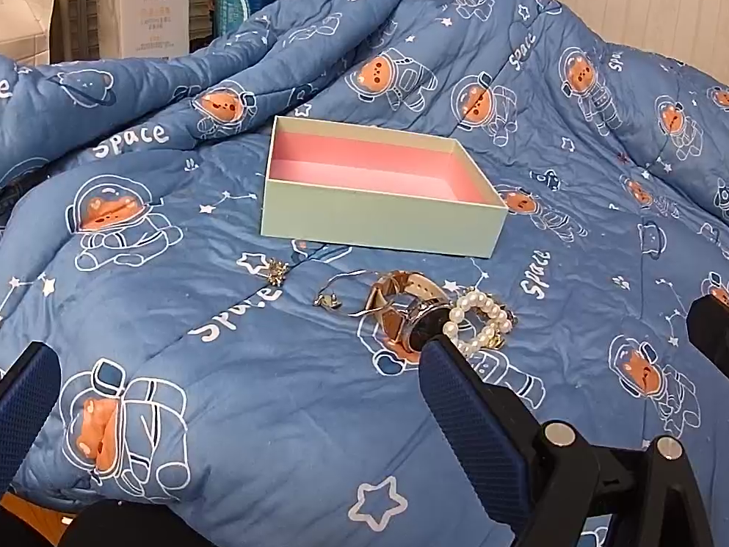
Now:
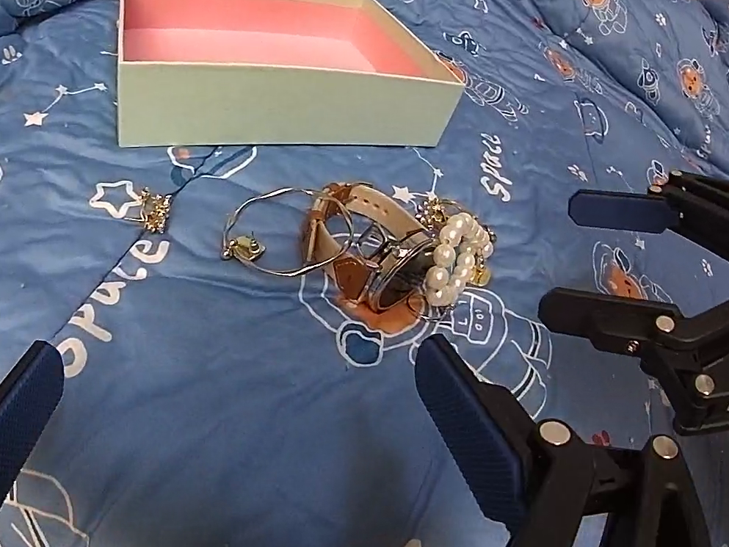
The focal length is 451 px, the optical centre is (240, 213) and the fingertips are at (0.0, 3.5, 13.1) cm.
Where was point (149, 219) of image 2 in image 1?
[272, 277]
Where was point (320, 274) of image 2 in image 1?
[373, 321]
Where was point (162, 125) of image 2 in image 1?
[289, 224]
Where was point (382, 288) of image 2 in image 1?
[410, 331]
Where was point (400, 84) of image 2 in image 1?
[460, 207]
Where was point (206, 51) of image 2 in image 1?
[329, 178]
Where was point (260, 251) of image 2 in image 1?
[338, 304]
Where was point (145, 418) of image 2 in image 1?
[244, 370]
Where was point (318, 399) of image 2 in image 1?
[351, 384]
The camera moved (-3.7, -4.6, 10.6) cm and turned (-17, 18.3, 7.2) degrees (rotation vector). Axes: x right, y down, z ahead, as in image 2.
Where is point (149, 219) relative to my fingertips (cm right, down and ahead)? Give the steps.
In image 1: (272, 277)
Lens distortion: small
With the camera's turn undone = (272, 277) rotated by (17, -18.3, -7.2) degrees = (124, 146)
Disparity in y = 146 − 219 = -73 px
Pixels from centre = 146 − 213 = -67 px
Depth = (focal length × move down − pixels from centre × move ahead) / disparity = (451 × (-4.6) − (-67) × 10.6) / (-73) = (-2074.6 − (-710.2)) / (-73) = -1364.4 / (-73) = 18.7 cm
Right of the camera = (x − centre x) × depth / focal length = (149 − 240) × 18.7 / 451 = -3.8 cm
Down from the camera = (y − centre y) × depth / focal length = (219 − 213) × 18.7 / 451 = 0.2 cm
From the fingertips = (right, down, depth) − fingertips = (-3.8, 0.2, 18.7) − (0.0, 3.5, 13.1) = (-3.8, -3.3, 5.6) cm
Is that point where the fingertips would close? no
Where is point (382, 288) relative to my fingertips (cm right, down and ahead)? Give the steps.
In image 1: (410, 331)
Lens distortion: too large to triangulate
Depth by eye ≈ 17.1 cm
Right of the camera ≈ 5.6 cm
Down from the camera ≈ 3.0 cm
From the fingertips = (right, down, depth) − fingertips = (5.6, 3.0, 17.1) − (0.0, 3.5, 13.1) = (5.6, -0.5, 4.0) cm
Is that point where the fingertips would close? no
